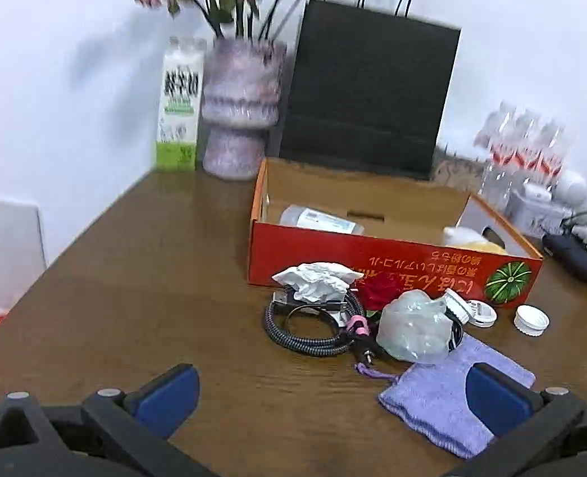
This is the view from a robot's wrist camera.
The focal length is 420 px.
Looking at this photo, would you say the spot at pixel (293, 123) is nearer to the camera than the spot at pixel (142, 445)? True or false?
False.

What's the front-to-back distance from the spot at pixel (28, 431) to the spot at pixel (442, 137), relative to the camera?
0.69 m.

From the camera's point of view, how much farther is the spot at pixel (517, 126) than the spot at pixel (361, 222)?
0.11 m.

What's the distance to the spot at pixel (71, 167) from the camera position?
0.83 m.

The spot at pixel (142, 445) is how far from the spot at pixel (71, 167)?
0.91 m.

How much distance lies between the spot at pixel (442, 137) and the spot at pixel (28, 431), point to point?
0.81 m.

